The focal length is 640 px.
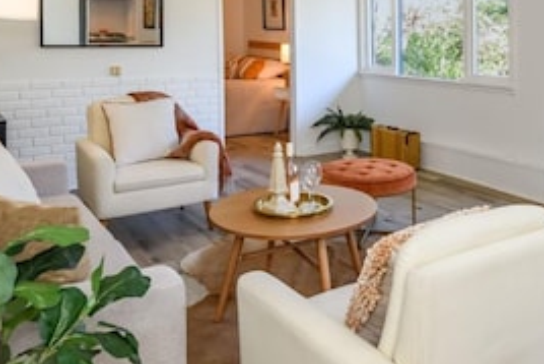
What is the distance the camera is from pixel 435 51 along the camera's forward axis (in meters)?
5.72

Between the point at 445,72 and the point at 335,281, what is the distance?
9.72 ft

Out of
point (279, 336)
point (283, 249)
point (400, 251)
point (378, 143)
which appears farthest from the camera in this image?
point (378, 143)

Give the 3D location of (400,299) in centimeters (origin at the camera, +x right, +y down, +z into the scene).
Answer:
(28, 25, 139)

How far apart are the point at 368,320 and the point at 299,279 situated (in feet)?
6.31

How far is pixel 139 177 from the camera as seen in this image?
413cm

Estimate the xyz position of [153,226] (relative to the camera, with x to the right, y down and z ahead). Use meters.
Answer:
(-0.75, 0.28, 4.55)

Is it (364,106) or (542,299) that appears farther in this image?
(364,106)

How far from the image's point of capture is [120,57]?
5.59 meters

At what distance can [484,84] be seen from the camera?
5.09 m

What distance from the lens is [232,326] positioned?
3.01m

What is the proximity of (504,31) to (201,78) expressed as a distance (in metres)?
2.68

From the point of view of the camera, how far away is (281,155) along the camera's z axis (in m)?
3.22

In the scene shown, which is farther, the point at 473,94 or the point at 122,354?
the point at 473,94

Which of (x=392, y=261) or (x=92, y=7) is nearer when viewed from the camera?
(x=392, y=261)

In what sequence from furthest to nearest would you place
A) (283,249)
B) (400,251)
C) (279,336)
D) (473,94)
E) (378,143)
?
(378,143) → (473,94) → (283,249) → (279,336) → (400,251)

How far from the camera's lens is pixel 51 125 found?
5.40m

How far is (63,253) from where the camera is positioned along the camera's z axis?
5.24ft

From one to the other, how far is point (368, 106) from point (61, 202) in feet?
13.0

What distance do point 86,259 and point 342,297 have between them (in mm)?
832

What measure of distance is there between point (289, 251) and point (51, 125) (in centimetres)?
248

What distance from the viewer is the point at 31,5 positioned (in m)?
4.39

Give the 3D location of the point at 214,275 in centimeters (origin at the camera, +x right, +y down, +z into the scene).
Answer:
(-28, 49, 361)
